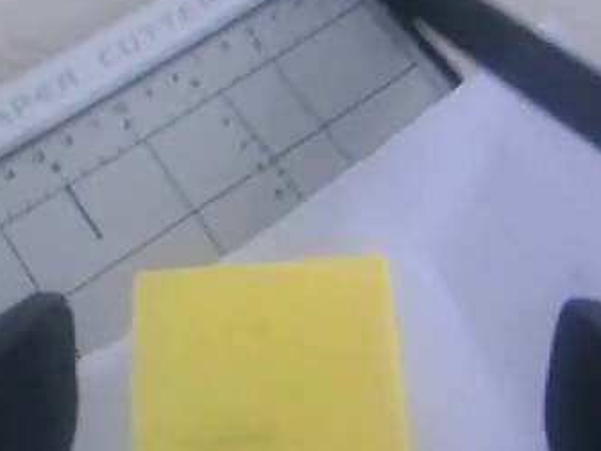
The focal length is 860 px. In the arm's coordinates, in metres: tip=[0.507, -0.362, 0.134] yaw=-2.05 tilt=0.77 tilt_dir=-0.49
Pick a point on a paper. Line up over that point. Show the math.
Paper: pixel (498, 215)
Where the gripper would land: (303, 430)
Offset right in the image ≈ 0.061 m
Offset up in the image ≈ 0.073 m
Image right, in the arm's axes = (cos(yaw), sin(yaw)) = (cos(-2.05), sin(-2.05)) = (-0.461, -0.887)
Image up, in the arm's axes = (-sin(yaw), cos(yaw)) = (0.887, -0.461)
Move = offset right * image right + offset up * image up = 0.061 * (-0.461, -0.887) + 0.073 * (0.887, -0.461) = (0.037, -0.088) m
Target = tip + move = (0.507, -0.362) + (0.037, -0.088) = (0.544, -0.450) m
Length of the move = sqrt(0.037^2 + (-0.088)^2) = 0.095 m
Lined up before moving (within 0.02 m)? 0.095 >= 0.02, so no
